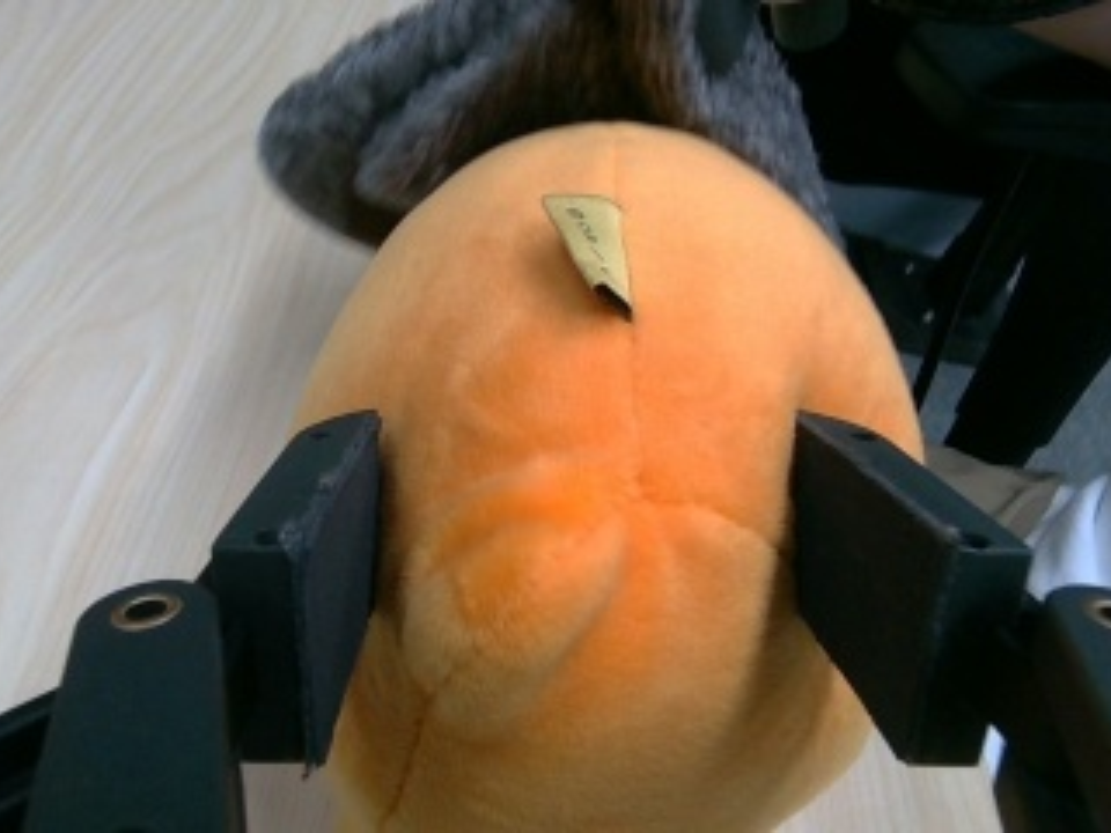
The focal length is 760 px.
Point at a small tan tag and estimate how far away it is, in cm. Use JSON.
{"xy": [581, 213], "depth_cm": 9.5}
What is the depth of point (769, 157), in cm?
15.8
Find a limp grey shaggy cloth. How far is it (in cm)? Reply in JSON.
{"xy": [480, 71], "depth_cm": 14.2}
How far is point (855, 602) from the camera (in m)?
0.080
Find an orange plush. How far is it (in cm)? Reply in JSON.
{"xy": [598, 688], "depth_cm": 8.1}
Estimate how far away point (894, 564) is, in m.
0.074
